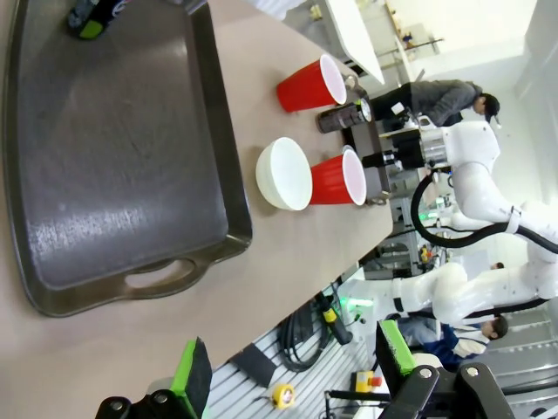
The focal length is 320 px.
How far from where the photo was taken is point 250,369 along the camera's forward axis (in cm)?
60.8

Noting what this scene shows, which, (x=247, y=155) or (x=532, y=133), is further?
(x=532, y=133)

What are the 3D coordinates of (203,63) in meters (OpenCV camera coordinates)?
(-0.098, -0.219, 0.410)

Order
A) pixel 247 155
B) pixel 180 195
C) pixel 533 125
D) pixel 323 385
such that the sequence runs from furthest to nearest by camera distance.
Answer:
pixel 533 125 > pixel 323 385 > pixel 247 155 > pixel 180 195

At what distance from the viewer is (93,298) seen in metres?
0.247

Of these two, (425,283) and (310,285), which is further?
(425,283)

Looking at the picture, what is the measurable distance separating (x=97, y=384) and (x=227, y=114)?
0.357 meters

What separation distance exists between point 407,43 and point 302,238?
3992 mm

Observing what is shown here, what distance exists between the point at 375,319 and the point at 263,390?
1.721 ft

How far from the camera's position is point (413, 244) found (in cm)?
242.1

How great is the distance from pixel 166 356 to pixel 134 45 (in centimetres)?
36.7

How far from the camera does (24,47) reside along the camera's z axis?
20.7cm

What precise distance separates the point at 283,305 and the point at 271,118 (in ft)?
1.044

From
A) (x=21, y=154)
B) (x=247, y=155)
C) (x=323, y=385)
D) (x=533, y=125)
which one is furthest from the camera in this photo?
(x=533, y=125)

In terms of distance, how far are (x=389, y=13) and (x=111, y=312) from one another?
13.713 ft

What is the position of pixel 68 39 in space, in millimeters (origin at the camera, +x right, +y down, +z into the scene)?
(-219, -189, 251)

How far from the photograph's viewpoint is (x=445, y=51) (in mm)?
3257

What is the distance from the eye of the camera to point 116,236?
29.3cm

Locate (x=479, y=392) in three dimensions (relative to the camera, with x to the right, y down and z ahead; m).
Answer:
(0.063, 0.054, 0.071)

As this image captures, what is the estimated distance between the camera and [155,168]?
1.130 feet

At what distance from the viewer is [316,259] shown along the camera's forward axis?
0.605 meters

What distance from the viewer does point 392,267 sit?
8.458 feet

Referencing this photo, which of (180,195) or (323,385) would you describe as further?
(323,385)
